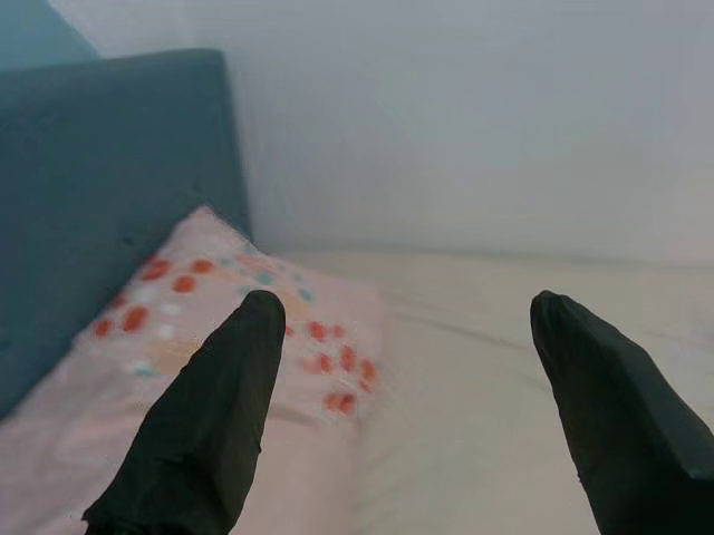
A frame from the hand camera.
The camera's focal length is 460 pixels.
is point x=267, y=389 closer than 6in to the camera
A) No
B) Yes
B)
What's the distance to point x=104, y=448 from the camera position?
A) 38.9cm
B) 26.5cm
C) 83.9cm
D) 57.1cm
A)
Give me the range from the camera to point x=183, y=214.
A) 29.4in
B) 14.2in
A)
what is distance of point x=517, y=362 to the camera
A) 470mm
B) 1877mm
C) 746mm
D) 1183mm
C)
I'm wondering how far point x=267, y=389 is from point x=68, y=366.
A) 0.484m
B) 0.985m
A)
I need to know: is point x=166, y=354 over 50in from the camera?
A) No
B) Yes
A)
